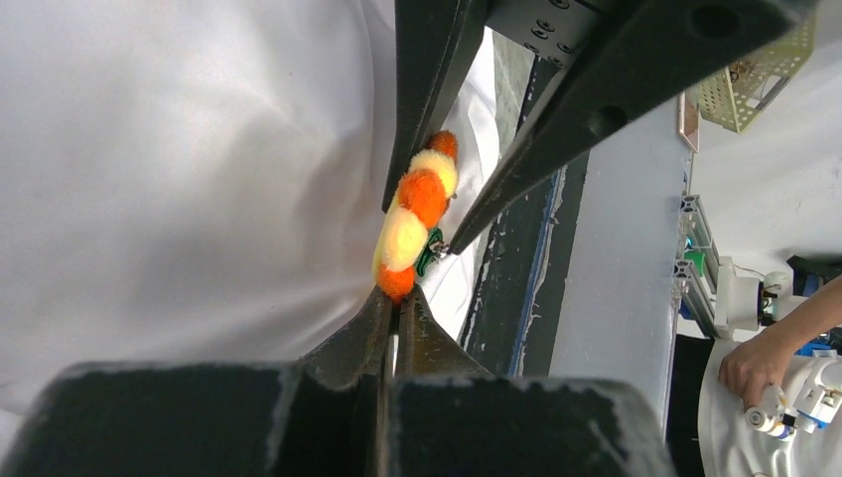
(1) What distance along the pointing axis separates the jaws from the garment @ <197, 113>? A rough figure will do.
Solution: ~5 centimetres
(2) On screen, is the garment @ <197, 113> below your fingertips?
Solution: No
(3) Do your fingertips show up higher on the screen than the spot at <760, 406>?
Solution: Yes
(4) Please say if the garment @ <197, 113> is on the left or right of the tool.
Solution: Left
